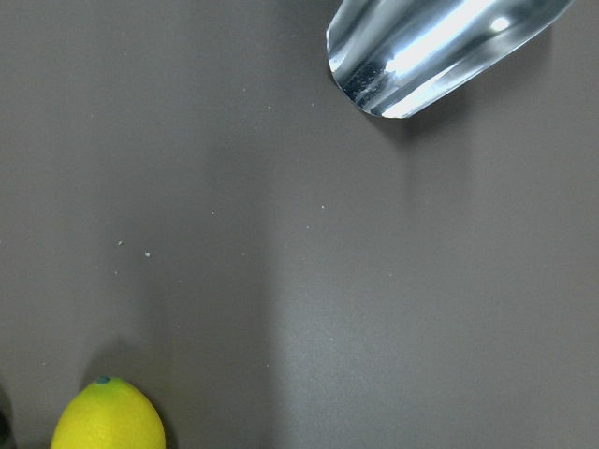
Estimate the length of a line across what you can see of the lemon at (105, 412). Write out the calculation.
Physical size ≈ 5.4 cm
Endpoints: (63, 412), (156, 412)
Size in pixels = 156 − 63 = 93 px
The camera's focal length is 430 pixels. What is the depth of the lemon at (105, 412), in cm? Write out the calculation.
Distance = focal length × physical size ÷ size in pixels = 430 × 5.4 ÷ 93 = 25.0 cm
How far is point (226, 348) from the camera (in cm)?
29.3
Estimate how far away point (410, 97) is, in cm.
25.1
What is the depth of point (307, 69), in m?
0.27
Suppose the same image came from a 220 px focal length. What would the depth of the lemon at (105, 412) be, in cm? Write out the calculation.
Distance = focal length × physical size ÷ size in pixels = 220 × 5.4 ÷ 93 = 12.8 cm
